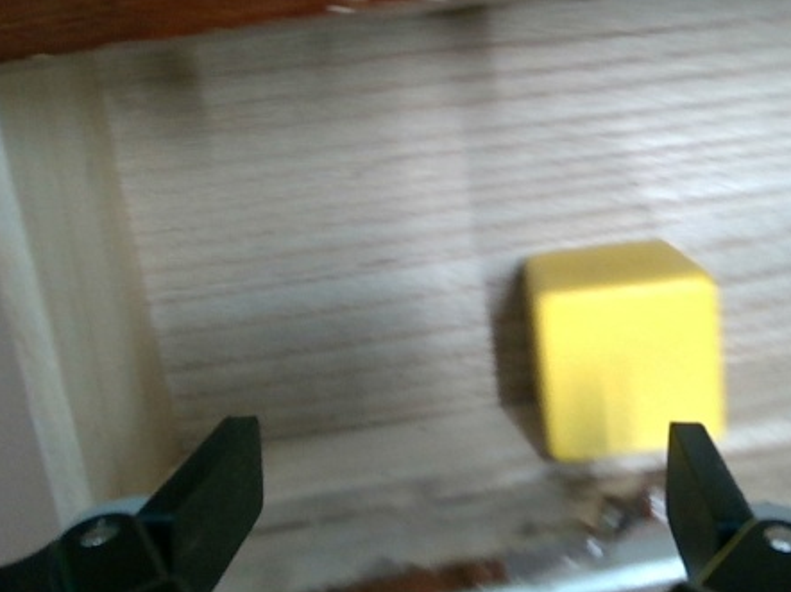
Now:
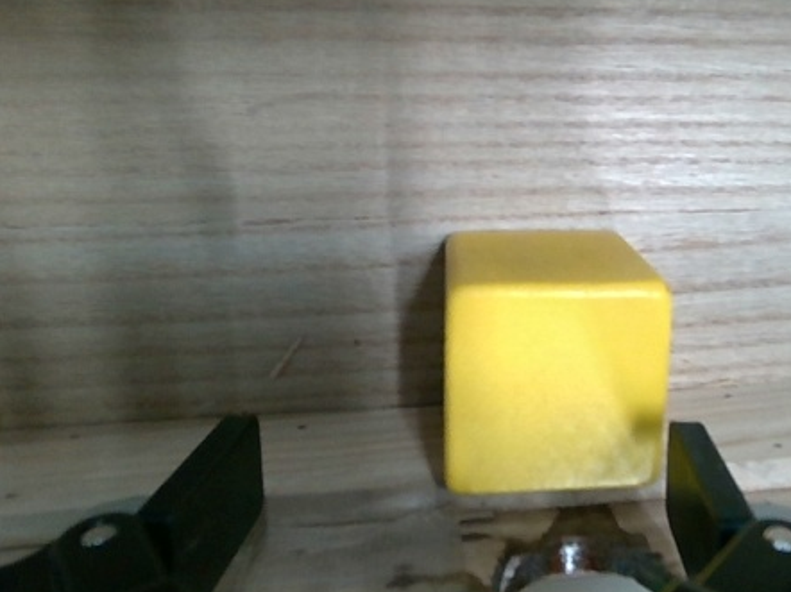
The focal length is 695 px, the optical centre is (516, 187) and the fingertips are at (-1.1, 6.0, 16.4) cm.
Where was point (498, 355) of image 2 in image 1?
[578, 349]
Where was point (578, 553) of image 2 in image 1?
[665, 500]
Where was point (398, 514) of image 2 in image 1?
[514, 483]
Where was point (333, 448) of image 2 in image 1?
[451, 441]
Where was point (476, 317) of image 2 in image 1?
[556, 320]
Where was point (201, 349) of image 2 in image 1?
[333, 373]
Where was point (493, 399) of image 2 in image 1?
[578, 385]
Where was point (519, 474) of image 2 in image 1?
[608, 443]
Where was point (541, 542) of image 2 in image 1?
[630, 493]
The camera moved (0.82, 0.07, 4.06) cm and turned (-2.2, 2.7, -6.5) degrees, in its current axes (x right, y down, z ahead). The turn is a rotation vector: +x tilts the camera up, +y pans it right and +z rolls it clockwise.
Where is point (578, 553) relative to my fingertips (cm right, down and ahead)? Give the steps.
Match in image 1: (665, 500)
Lens distortion: small
With the camera's turn undone = (665, 500) rotated by (2.2, -2.7, 6.5) degrees = (595, 479)
Disparity in y = 479 − 553 = -74 px
Pixels from centre = 479 − 187 = 292 px
Depth = (focal length × move down − pixels from centre × move ahead) / disparity = (695 × 0.07 − 292 × 4.06) / (-74) = (48.65 − 1185.52) / (-74) = -1136.87 / (-74) = 15.4 cm
Right of the camera = (x − centre x) × depth / focal length = (578 − 516) × 15.4 / 695 = 1.4 cm
Down from the camera = (y − centre y) × depth / focal length = (553 − 187) × 15.4 / 695 = 8.1 cm
Offset = (right, down, depth) − fingertips = (1.4, 8.1, 15.4) − (-1.1, 6.0, 16.4) = (2.5, 2.1, -1.0) cm
Between the fingers? no
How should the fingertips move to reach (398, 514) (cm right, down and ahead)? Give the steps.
Match in image 1: (514, 483)
Lens distortion: small
With the camera's turn undone = (514, 483) rotated by (2.2, -2.7, 6.5) degrees = (450, 449)
Disparity in y = 449 − 514 = -65 px
Pixels from centre = 449 − 187 = 262 px
Depth = (focal length × move down − pixels from centre × move ahead) / disparity = (695 × 0.07 − 262 × 4.06) / (-65) = (48.65 − 1063.72) / (-65) = -1015.07 / (-65) = 15.6 cm
Right of the camera = (x − centre x) × depth / focal length = (398 − 516) × 15.6 / 695 = -2.6 cm
Down from the camera = (y − centre y) × depth / focal length = (514 − 187) × 15.6 / 695 = 7.3 cm
Offset = (right, down, depth) − fingertips = (-2.6, 7.3, 15.6) − (-1.1, 6.0, 16.4) = (-1.5, 1.3, -0.8) cm
Between the fingers? maybe
